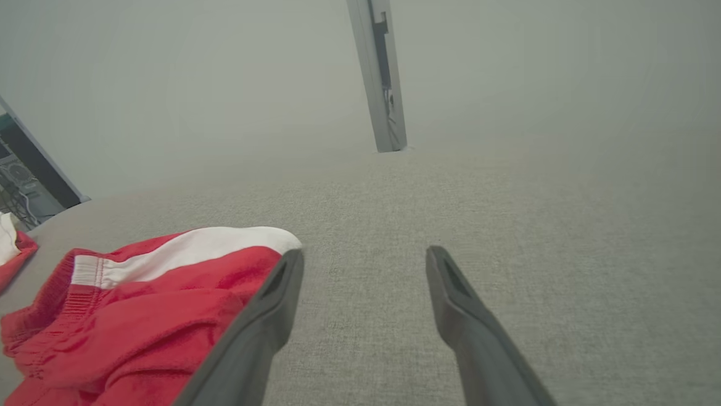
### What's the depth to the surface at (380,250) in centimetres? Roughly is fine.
The surface at (380,250) sits about 23 cm away.

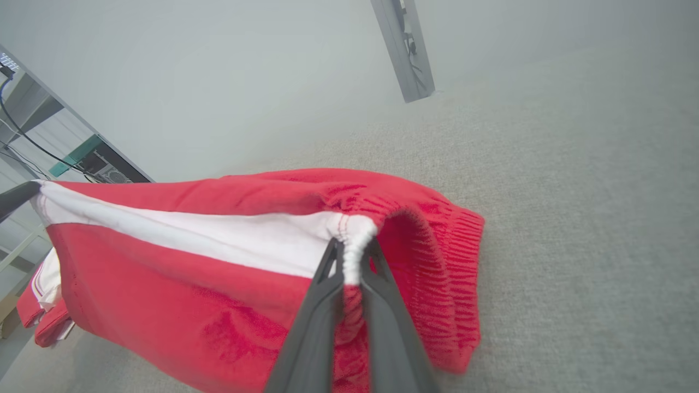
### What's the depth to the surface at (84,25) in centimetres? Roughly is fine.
The surface at (84,25) sits about 61 cm away.

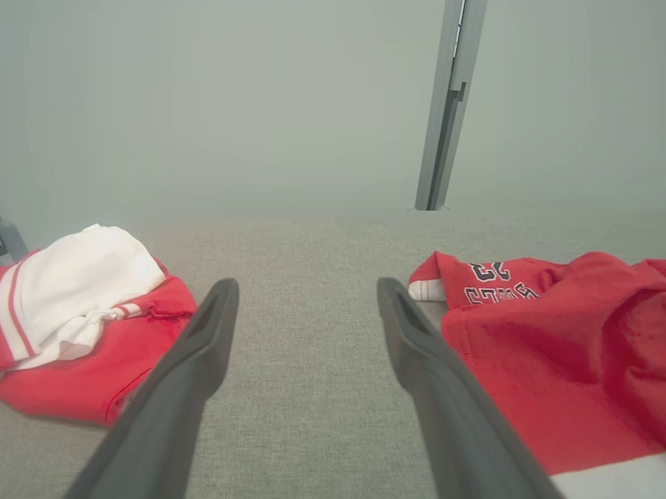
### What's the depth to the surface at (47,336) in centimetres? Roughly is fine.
The surface at (47,336) sits about 25 cm away.

